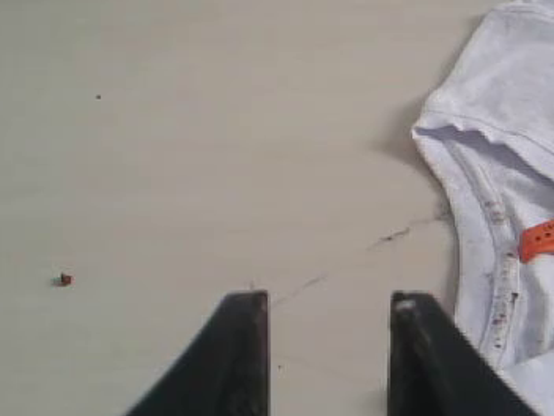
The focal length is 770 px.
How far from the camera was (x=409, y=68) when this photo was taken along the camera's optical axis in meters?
0.50

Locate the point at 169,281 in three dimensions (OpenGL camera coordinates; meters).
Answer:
(-0.052, -0.035, -0.383)

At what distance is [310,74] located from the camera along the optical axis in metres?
0.52

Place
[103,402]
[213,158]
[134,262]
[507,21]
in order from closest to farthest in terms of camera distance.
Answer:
[103,402] → [134,262] → [213,158] → [507,21]

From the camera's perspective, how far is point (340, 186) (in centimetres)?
42.0

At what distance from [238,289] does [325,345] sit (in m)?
0.06

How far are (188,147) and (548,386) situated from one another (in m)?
0.25

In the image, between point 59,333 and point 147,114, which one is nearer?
point 59,333

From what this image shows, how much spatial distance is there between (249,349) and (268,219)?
309mm

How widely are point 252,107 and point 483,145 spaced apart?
14.9cm

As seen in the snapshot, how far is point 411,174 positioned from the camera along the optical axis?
420mm

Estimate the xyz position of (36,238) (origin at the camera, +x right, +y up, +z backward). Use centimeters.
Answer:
(-12.5, -1.5, -42.0)

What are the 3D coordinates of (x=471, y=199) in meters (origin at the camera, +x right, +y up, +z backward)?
(0.101, 0.004, -0.397)

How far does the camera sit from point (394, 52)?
52.3cm

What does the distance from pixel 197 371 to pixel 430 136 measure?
0.37 meters

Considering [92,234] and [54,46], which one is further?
[54,46]

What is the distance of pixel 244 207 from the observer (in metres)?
0.42

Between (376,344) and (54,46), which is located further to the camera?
(54,46)

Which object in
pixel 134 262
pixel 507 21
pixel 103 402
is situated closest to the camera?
pixel 103 402

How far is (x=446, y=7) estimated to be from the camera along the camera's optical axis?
1.860 ft

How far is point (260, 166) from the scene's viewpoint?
44.4 cm

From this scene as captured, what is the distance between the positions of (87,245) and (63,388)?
8.9 cm

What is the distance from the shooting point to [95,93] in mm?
528
